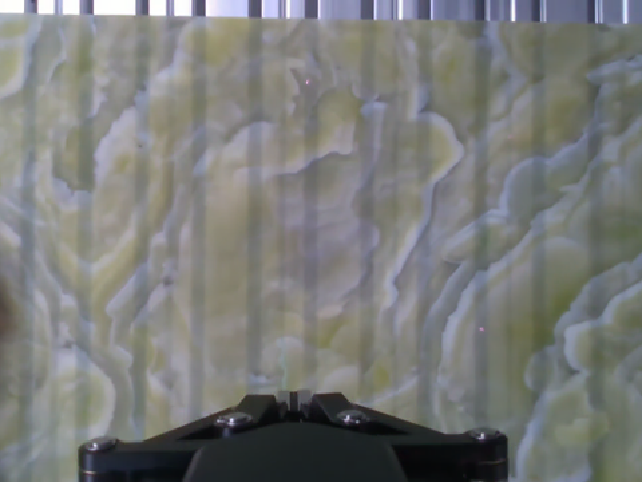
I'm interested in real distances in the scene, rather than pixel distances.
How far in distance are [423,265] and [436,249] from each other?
0.046 feet

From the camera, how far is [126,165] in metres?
0.412

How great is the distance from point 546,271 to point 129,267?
0.927 ft

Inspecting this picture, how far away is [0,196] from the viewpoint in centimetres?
41.1

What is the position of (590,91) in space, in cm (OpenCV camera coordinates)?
(18.2, -10.1, 41.4)

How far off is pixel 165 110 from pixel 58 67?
7.9cm

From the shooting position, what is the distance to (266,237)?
16.21 inches

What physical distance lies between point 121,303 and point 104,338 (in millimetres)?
26

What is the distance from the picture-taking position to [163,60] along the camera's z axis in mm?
413

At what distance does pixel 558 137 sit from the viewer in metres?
0.413

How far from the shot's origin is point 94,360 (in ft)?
1.344

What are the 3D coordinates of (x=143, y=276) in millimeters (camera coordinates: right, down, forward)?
(-121, 24, 411)

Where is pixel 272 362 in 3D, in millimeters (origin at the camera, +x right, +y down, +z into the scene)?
(-33, 82, 410)

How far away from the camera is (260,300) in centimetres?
41.1

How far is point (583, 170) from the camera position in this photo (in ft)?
1.355

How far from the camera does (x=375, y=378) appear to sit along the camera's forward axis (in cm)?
41.0

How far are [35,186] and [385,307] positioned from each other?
0.253 m

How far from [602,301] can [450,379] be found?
0.114m
